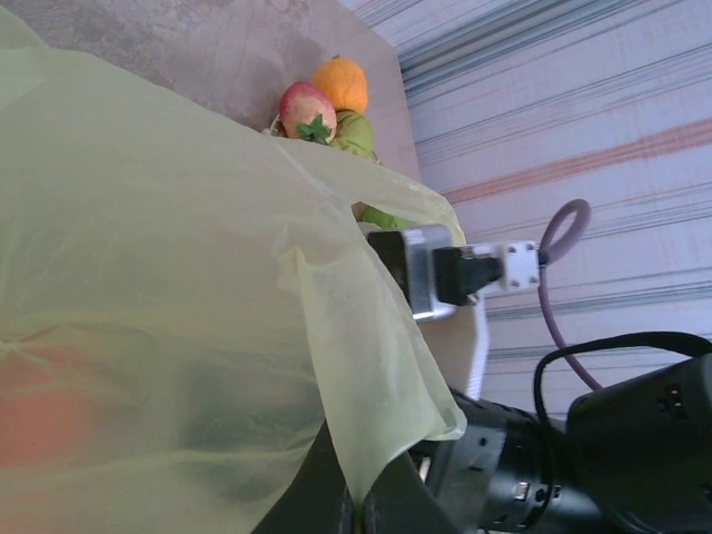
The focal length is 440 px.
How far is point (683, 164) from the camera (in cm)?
62.2
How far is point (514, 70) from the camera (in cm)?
72.7
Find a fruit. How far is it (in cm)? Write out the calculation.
Position in the image: (339, 77)
Endpoints: (326, 62), (365, 108)
Size in pixels = √((365 - 326)² + (108 - 62)²) = 60 px
True size ≈ 6.2 cm
Distance = focal length × true size / size in pixels = 440 × 6.2 / 60 = 45.5 cm
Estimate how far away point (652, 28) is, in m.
0.628
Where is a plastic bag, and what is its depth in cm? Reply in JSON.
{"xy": [198, 295], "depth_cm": 21.6}
